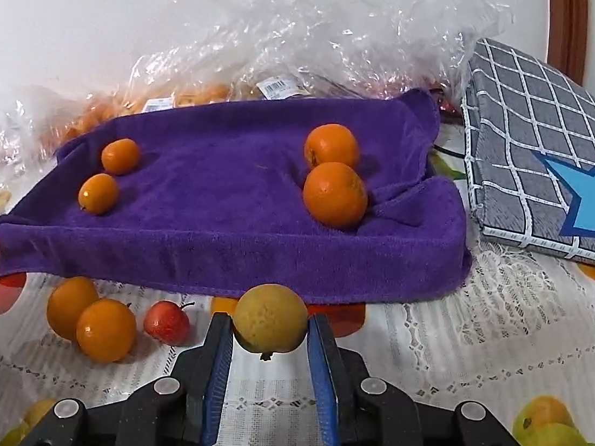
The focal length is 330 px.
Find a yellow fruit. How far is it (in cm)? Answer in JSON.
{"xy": [270, 318], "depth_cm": 10.8}
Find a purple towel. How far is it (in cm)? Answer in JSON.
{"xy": [210, 215], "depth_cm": 23.4}
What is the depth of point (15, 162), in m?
0.344
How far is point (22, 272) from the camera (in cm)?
21.8
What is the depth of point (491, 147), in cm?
22.5
